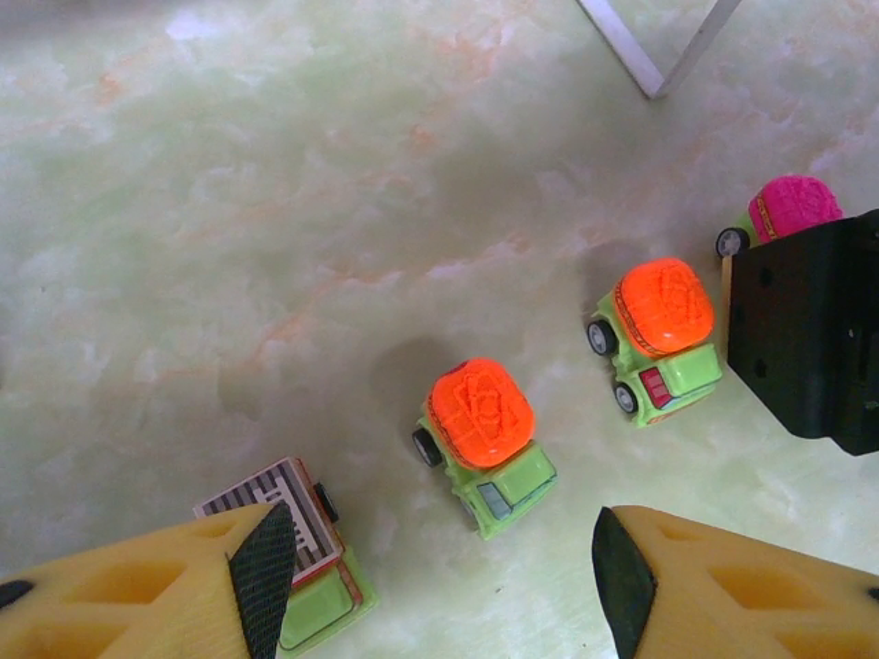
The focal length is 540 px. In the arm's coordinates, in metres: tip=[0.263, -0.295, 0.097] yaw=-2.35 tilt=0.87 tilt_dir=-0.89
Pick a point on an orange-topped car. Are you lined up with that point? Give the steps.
Orange-topped car: at (474, 429)
Spot straight below the gripper: (412, 511)
Error right in the picture ≈ 0.014 m
Error up in the picture ≈ 0.020 m
Picture right, in the arm's axes = (cos(yaw), sin(yaw)) = (cos(-2.35), sin(-2.35)) = (-0.703, -0.711)
Picture up, in the arm's axes = (-sin(yaw), cos(yaw)) = (0.711, -0.703)
Move = error right · picture right + error up · picture up = 0.014 · (-0.703, -0.711) + 0.020 · (0.711, -0.703) = (0.004, -0.024) m
Target = tip + move = (0.263, -0.295) + (0.004, -0.024) = (0.267, -0.319) m
Distance to move = √(0.004² + (-0.024)²) = 0.024 m
Lined up (within 0.02 m)? 0.024 ≥ 0.02, so no
